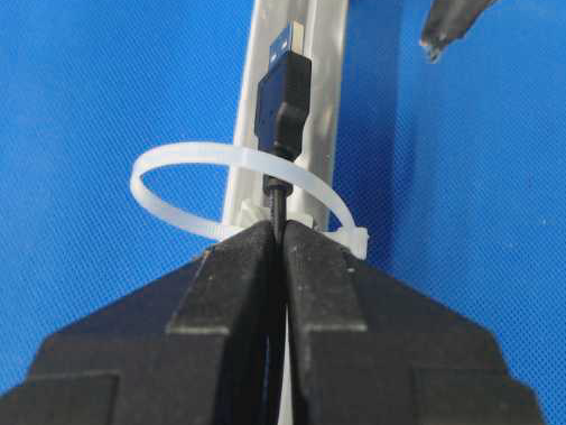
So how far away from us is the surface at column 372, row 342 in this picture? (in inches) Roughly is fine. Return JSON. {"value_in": 3}
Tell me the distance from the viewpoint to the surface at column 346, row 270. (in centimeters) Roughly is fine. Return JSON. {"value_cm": 11}
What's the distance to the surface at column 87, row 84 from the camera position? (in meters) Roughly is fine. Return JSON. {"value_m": 0.24}
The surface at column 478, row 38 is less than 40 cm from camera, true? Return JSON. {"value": true}
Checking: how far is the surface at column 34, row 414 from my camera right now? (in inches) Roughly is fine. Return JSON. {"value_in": 3}
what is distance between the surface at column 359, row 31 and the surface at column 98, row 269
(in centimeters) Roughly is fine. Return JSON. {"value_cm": 12}
